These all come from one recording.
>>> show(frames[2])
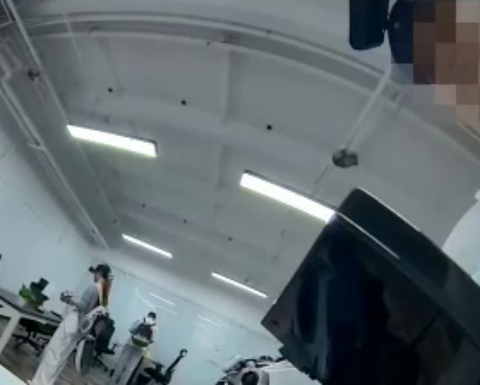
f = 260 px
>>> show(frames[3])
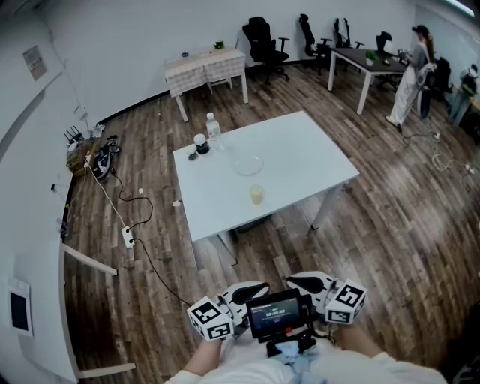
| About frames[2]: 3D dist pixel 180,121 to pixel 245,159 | 0.96 m |
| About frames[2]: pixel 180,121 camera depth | 3.37 m |
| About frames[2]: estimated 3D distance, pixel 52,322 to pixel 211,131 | 3.03 m |
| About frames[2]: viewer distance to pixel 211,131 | 3.38 m |
